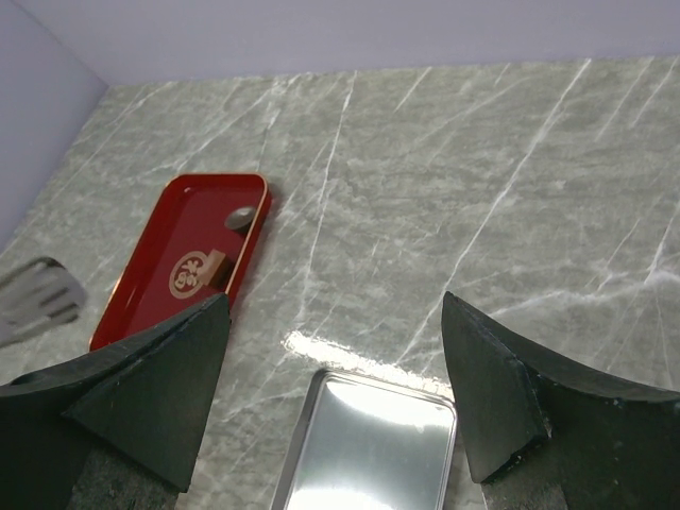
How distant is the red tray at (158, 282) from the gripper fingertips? Around 39 cm, I'd say.
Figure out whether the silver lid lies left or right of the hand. It's right for the silver lid.
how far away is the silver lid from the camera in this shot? About 30 cm.
